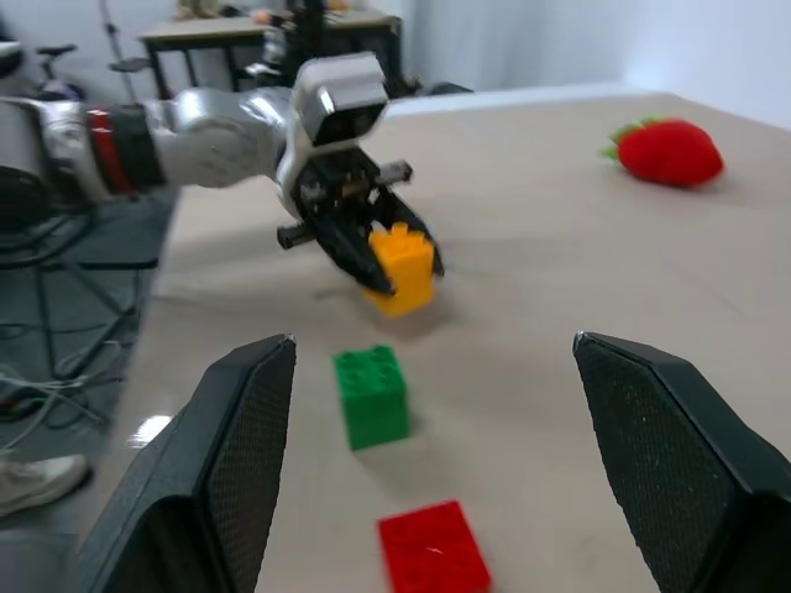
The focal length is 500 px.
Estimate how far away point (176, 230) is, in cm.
44.6
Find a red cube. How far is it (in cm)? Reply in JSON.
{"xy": [434, 566], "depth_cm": 15.1}
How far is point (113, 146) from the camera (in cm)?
31.6
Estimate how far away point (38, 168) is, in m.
0.302
